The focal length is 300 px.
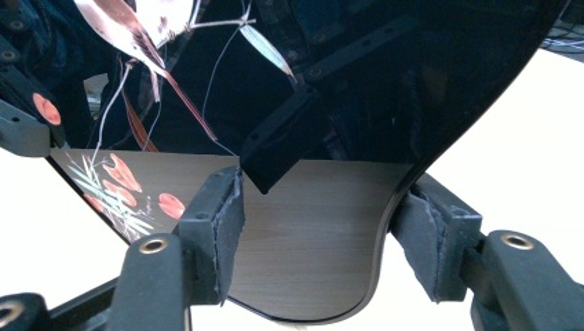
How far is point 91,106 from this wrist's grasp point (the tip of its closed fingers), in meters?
0.093

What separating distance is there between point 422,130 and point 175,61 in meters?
0.068

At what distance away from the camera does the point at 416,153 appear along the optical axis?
75 millimetres

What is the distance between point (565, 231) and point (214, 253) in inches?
9.55

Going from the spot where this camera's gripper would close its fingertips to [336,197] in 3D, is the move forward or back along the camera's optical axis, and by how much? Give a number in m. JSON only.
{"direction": "back", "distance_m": 0.024}

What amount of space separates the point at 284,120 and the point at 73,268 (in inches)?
8.28

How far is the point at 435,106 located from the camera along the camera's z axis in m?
0.067

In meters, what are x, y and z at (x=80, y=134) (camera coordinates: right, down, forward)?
(-0.099, -0.015, 0.139)

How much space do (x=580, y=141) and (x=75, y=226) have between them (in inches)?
16.26

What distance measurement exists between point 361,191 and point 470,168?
196 mm

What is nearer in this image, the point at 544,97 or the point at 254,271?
the point at 254,271

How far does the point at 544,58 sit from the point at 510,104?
10.1cm

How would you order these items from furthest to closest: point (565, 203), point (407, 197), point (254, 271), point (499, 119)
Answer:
1. point (499, 119)
2. point (565, 203)
3. point (254, 271)
4. point (407, 197)

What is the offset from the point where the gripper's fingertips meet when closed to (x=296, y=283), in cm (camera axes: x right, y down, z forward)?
(-0.7, 3.8, 0.7)

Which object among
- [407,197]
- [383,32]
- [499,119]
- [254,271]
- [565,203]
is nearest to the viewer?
[383,32]

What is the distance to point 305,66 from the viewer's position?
0.073m

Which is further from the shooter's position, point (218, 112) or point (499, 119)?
point (499, 119)

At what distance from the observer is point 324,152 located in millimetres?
83

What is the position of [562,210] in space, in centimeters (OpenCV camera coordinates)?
(19.3, 3.1, 21.0)

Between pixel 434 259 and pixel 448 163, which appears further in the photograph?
pixel 448 163

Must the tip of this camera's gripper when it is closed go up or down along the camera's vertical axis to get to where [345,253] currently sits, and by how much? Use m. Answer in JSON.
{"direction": "down", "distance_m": 0.020}

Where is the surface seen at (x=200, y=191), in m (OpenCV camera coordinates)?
(-0.025, 0.007, 0.084)

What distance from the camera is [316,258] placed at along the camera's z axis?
4.08 inches

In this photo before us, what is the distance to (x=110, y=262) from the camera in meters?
0.207

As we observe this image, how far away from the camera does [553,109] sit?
0.900ft

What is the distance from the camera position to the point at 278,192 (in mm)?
94

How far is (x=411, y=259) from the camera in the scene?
84 mm
